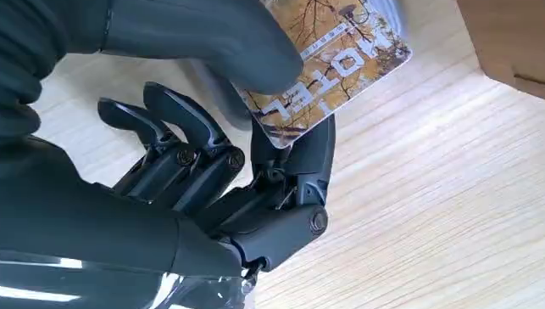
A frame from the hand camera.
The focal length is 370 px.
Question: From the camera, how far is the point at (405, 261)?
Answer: 9.1 inches

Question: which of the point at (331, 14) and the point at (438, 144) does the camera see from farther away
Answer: the point at (438, 144)

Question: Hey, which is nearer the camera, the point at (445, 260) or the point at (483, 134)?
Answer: the point at (483, 134)

